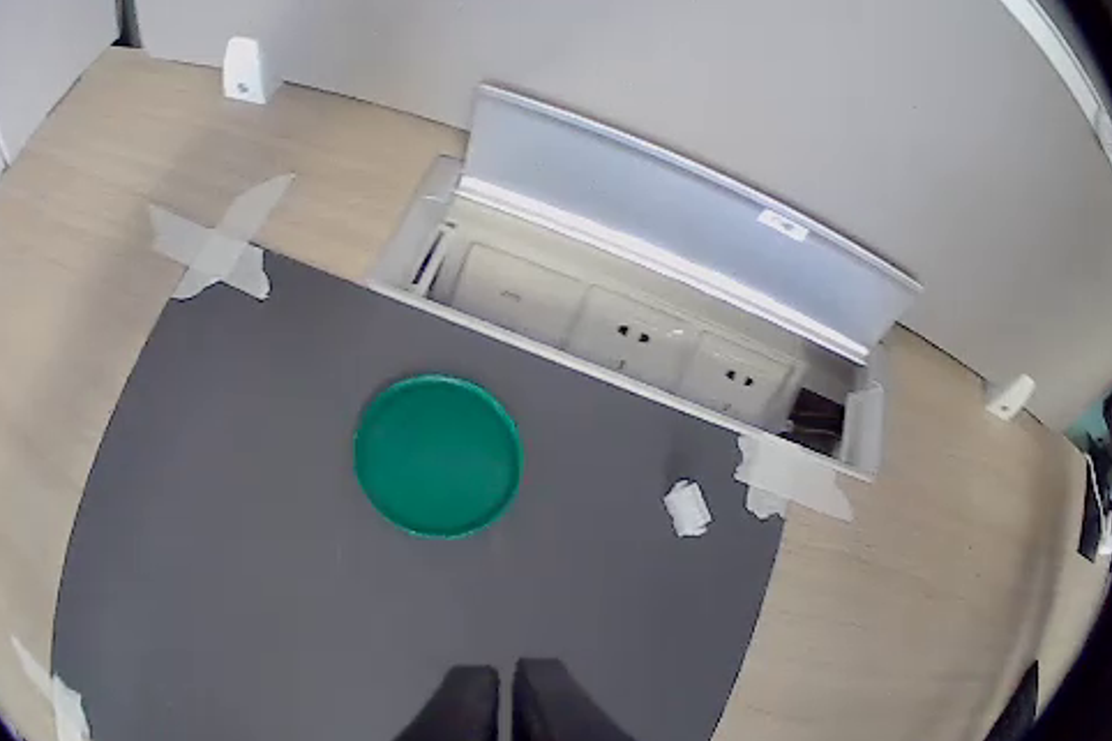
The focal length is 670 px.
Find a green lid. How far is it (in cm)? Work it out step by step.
Position in the image: (439, 451)
Endpoints: (356, 455), (522, 455)
Apparent size = 522 − 356 = 166 px
Real size ≈ 8.6 cm
Distance = focal length × real size / apparent size = 670 × 8.6 / 166 = 34.7 cm
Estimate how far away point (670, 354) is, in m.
0.48
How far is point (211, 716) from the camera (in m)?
0.24
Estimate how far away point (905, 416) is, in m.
0.39
